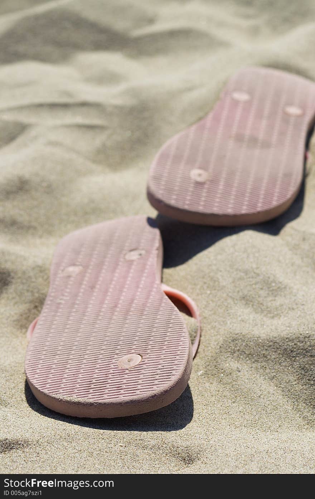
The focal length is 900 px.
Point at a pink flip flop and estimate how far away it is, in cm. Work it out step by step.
Pixel: (109, 325)
Edge pixels: (100, 416), (121, 219)
Apparent size = sqrt((121 - 100)^2 + (416 - 219)^2) = 198 px
Real size: about 12.5 cm
Depth = focal length * real size / apparent size = 900 * 12.5 / 198 = 56.8 cm
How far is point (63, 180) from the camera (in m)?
0.717
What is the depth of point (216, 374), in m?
0.557
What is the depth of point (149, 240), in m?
0.624
